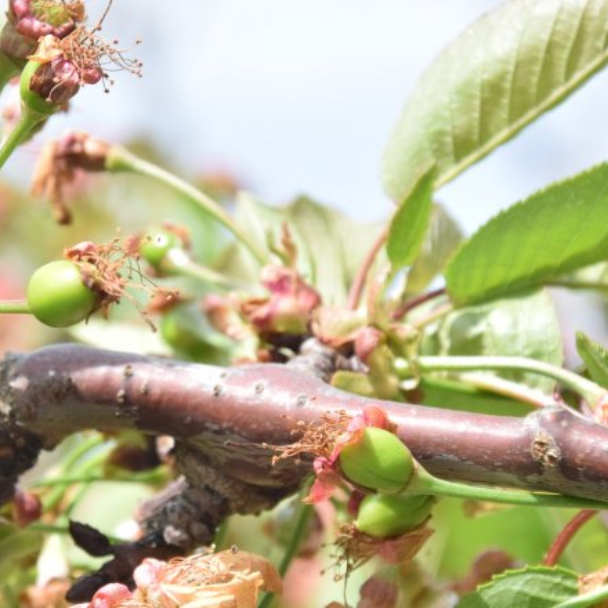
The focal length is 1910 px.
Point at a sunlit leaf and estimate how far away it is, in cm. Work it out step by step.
Position in the image: (502, 333)
Edge pixels: (424, 336), (561, 335)
Span in pixels = √((561 - 424)² + (336 - 335)²) = 137 px
Actual span ≈ 1.9 cm
Distance = focal length × actual span / span in pixels = 1910 × 1.9 / 137 = 26.5 cm
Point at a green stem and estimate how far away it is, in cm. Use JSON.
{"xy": [498, 495], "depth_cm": 21.7}
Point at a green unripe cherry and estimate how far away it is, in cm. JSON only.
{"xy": [377, 460], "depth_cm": 21.7}
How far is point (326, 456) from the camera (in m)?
0.222
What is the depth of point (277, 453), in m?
0.234
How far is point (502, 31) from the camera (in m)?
0.286
